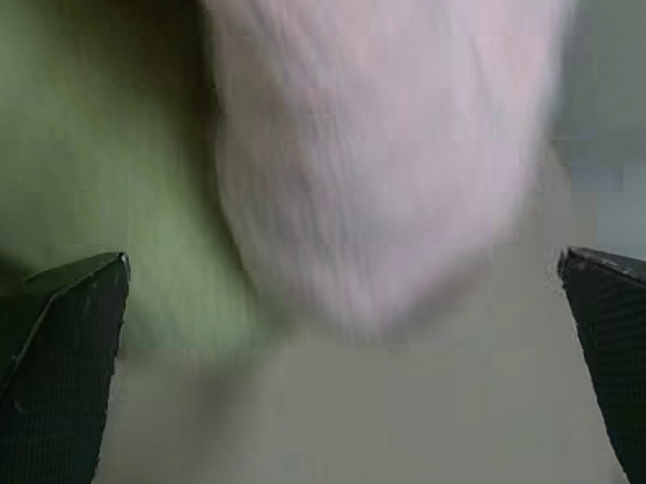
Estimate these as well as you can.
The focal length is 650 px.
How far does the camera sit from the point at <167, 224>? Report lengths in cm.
roughly 10 cm
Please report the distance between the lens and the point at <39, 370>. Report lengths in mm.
roughly 68 mm
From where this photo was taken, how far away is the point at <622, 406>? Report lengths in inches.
roughly 4 in
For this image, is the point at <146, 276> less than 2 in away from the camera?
no
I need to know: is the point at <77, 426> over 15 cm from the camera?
no
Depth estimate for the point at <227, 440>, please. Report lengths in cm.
roughly 17 cm
